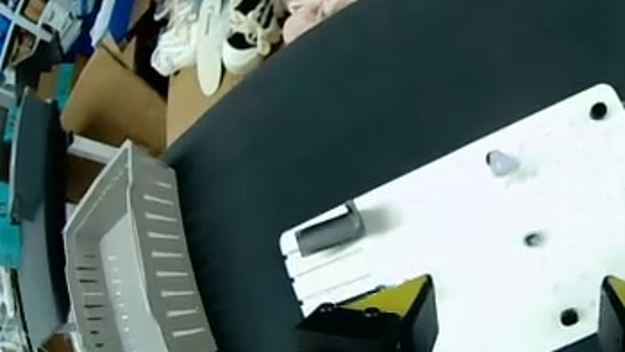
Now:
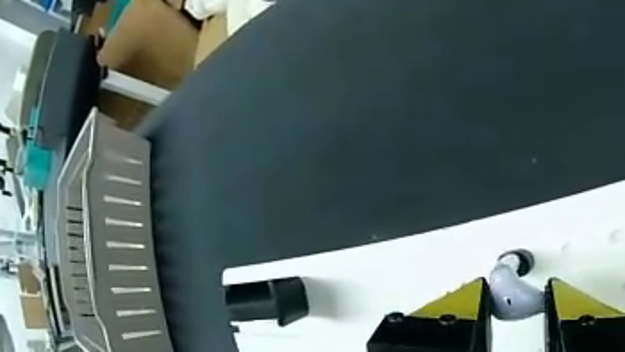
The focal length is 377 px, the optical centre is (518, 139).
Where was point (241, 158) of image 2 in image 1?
[287, 152]
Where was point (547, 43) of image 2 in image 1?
[490, 47]
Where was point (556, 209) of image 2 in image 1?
[510, 129]
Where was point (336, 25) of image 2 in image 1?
[352, 52]
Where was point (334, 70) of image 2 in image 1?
[357, 80]
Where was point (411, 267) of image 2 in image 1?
[433, 180]
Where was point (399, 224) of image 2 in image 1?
[419, 161]
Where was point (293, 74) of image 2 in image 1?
[324, 87]
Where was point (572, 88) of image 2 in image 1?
[507, 68]
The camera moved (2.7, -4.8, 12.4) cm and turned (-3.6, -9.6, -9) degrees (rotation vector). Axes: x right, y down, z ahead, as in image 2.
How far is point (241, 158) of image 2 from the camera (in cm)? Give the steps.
Same point in image 1: (287, 152)
Lens distortion: too large to triangulate
Depth by eye ≈ 19.8 cm
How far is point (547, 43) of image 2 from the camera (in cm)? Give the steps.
Same point in image 1: (490, 47)
Lens distortion: small
With the camera's turn undone = (490, 47) rotated by (3.6, 9.6, 9) degrees = (570, 23)
Disparity in x = 570 - 547 = 23 px
Pixels from centre = 570 - 518 = 52 px
Depth = (focal length * move right - pixels from centre * move ahead) / disparity = (377 * 2.7 - 52 * 12.4) / 23 = (1017.9 - 644.8) / 23 = 373.1 / 23 = 16.2 cm
